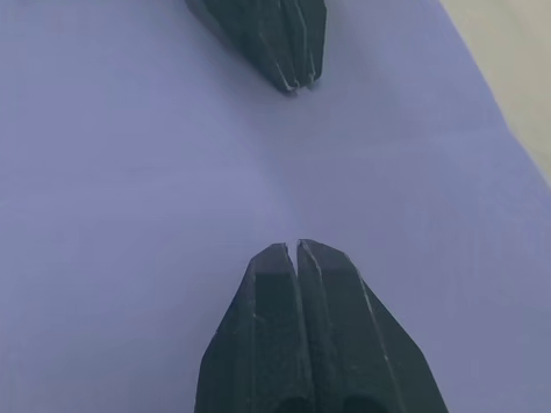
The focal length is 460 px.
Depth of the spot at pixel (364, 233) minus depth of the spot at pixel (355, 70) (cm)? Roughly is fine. Estimated -2 cm.
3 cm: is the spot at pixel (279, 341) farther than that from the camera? Yes
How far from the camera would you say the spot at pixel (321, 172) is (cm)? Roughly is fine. Roughly 12 cm from the viewpoint.
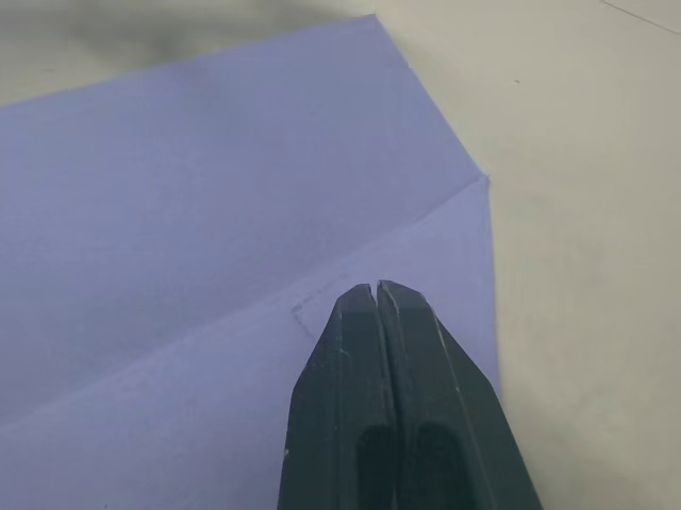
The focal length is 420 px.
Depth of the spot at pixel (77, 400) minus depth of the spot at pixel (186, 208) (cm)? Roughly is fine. Estimated -2 cm.
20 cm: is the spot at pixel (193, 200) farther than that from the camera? No
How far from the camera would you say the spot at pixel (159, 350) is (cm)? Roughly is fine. Roughly 9 cm from the viewpoint.
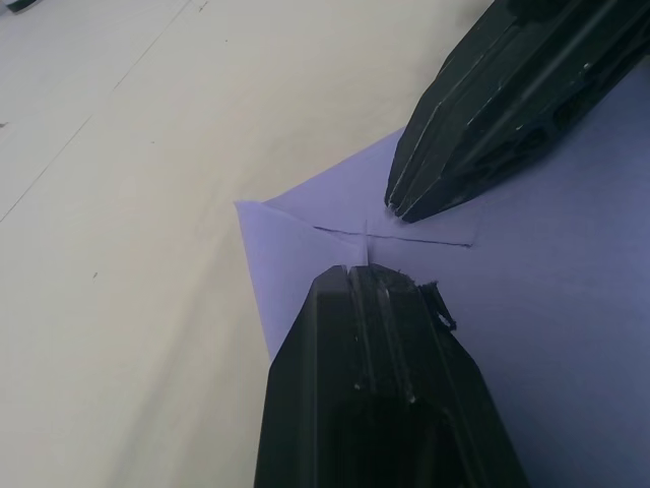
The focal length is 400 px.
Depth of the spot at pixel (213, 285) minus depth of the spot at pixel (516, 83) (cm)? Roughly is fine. Estimated 5 cm.
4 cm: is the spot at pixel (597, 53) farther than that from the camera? Yes
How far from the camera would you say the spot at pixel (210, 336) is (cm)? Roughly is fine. Roughly 11 cm from the viewpoint.
